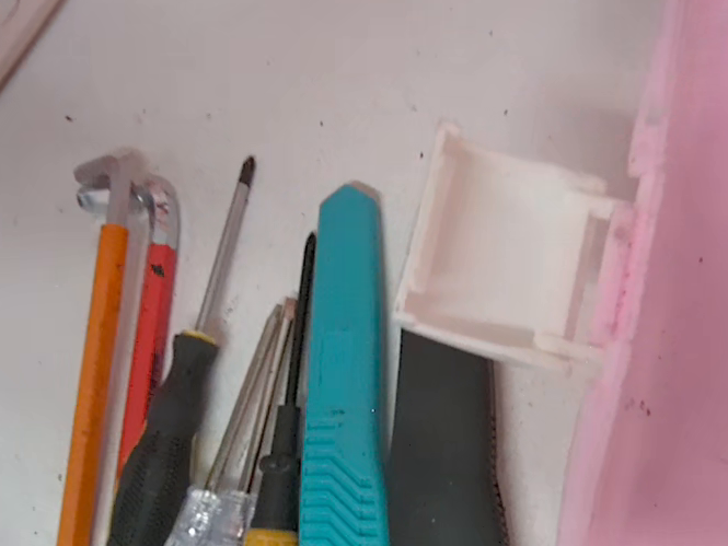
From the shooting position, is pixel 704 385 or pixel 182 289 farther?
pixel 182 289

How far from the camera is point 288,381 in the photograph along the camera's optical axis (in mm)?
282

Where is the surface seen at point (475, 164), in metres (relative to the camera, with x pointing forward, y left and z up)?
(0.195, -0.030, 0.026)

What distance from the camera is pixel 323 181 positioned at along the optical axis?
1.003ft

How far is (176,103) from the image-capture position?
0.349 meters

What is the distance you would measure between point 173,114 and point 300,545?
0.192 meters

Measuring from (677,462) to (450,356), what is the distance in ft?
0.260

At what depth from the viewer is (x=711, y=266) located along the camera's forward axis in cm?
23.1

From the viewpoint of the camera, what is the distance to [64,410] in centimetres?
32.4

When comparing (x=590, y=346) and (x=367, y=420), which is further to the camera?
(x=367, y=420)

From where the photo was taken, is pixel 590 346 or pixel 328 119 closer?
pixel 590 346

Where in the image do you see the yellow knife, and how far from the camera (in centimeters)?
(447, 506), 22.8 centimeters

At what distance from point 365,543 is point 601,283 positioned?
0.118m

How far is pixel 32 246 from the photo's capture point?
35.9 centimetres

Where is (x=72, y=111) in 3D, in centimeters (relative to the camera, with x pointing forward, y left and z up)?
(37.4, 13.6, 7.0)

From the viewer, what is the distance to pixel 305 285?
29.0 cm

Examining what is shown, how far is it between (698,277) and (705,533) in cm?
7.6

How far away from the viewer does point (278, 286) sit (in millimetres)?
300
